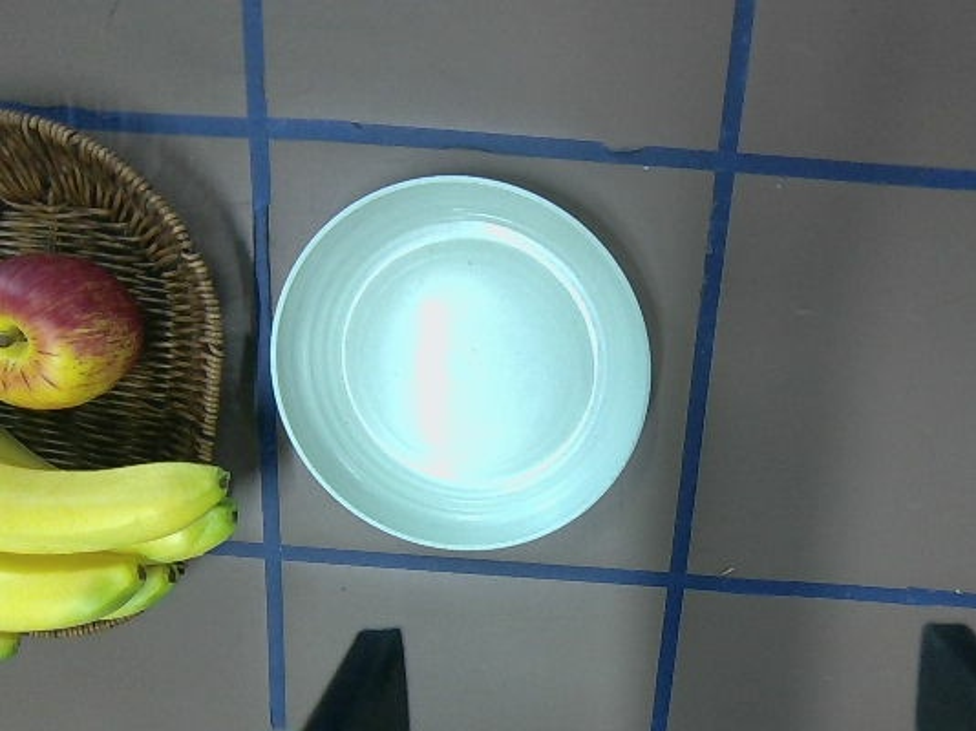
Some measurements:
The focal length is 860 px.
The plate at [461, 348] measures 0.196m across.
